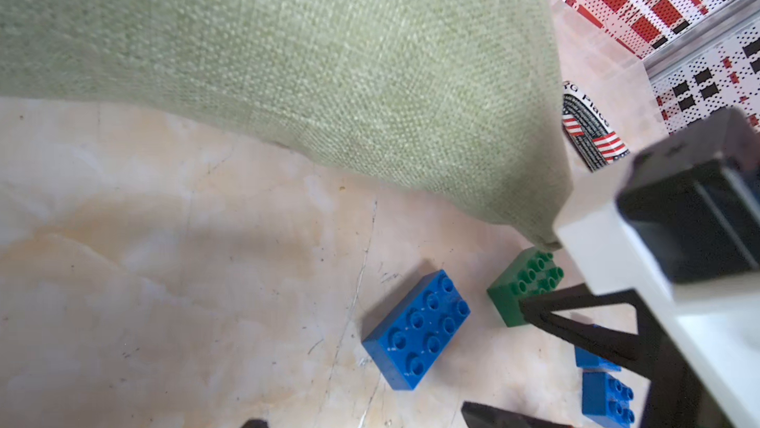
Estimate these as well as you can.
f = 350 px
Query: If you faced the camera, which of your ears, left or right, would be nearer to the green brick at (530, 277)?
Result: left
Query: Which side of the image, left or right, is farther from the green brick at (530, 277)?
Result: left
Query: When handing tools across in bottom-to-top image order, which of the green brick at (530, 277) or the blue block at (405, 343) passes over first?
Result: the blue block
